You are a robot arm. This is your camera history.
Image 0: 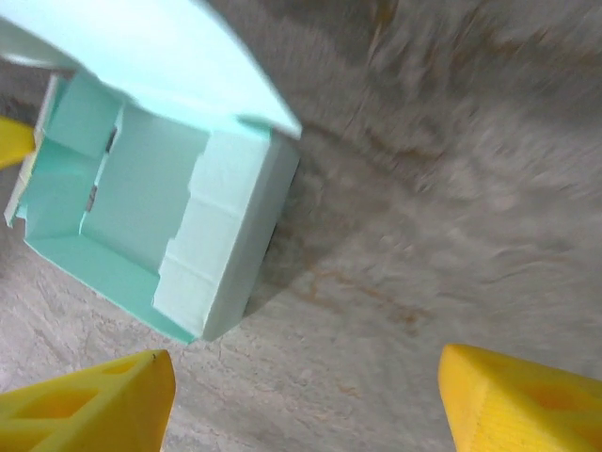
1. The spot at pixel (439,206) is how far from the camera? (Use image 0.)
176 mm
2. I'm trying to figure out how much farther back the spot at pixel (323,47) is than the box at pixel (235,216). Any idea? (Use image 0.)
40 mm
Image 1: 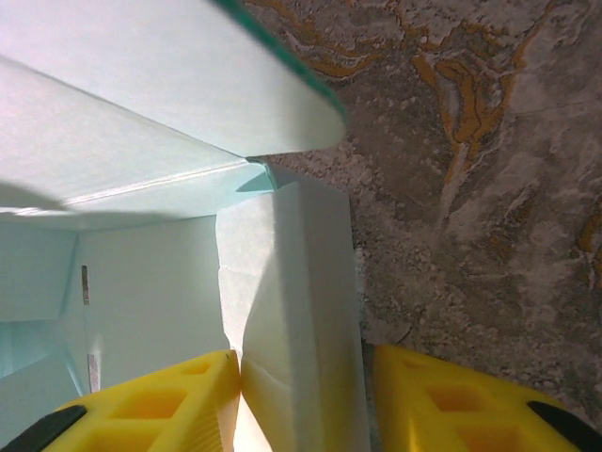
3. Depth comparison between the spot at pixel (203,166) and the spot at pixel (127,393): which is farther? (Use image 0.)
the spot at pixel (203,166)
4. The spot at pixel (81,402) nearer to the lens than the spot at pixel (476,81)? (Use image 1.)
yes
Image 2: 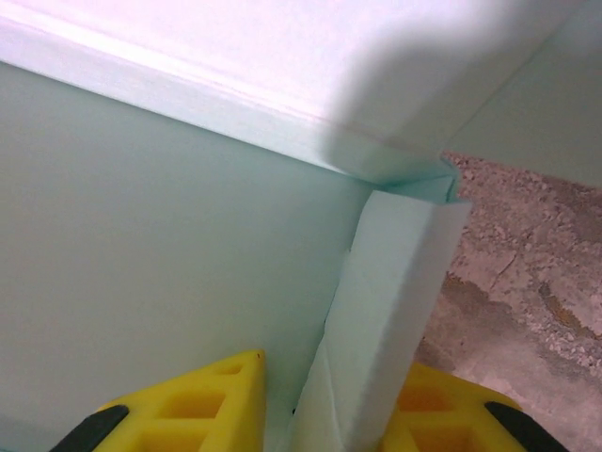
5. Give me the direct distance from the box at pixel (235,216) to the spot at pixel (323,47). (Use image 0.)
113 mm
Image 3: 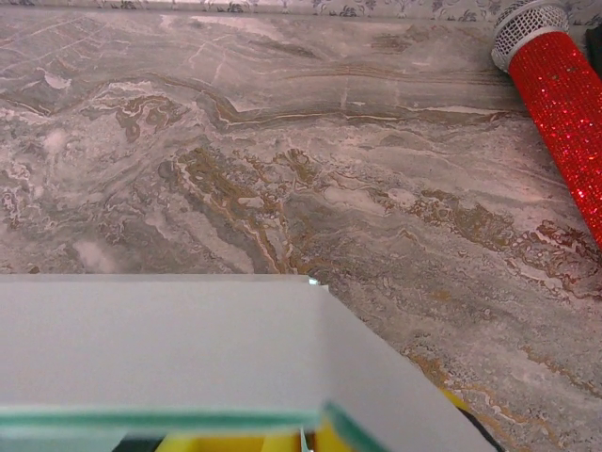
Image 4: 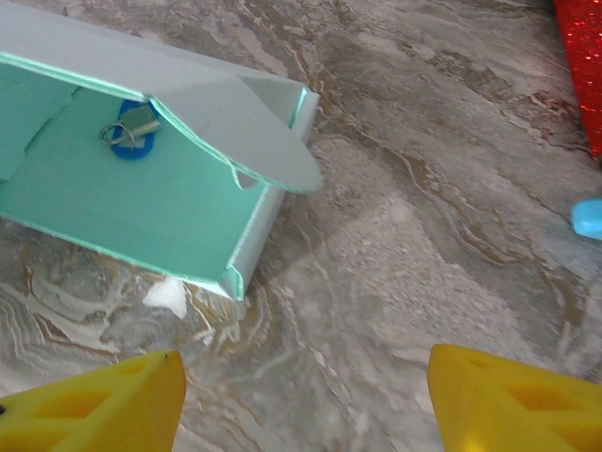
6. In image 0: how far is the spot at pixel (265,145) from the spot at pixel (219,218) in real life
40 mm
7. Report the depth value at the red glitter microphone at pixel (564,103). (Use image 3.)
218 mm
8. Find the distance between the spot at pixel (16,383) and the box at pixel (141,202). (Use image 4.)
96 mm
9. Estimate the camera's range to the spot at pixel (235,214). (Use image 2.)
89 mm
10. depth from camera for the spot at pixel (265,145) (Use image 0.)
165 mm
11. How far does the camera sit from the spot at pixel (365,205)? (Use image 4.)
202 mm
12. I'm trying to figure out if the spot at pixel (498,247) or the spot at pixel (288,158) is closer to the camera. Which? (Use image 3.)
the spot at pixel (498,247)
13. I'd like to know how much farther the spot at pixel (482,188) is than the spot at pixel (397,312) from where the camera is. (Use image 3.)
39 mm
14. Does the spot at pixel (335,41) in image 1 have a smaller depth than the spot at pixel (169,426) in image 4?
no
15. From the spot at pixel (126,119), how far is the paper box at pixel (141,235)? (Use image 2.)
28 mm
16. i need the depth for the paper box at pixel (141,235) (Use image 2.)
89 mm
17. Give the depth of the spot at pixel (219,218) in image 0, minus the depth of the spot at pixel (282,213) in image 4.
-27 mm
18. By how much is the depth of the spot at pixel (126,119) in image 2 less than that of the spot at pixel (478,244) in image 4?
110 mm
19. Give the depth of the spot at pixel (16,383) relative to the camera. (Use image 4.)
156 mm
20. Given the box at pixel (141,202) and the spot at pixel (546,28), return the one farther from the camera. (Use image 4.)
the spot at pixel (546,28)
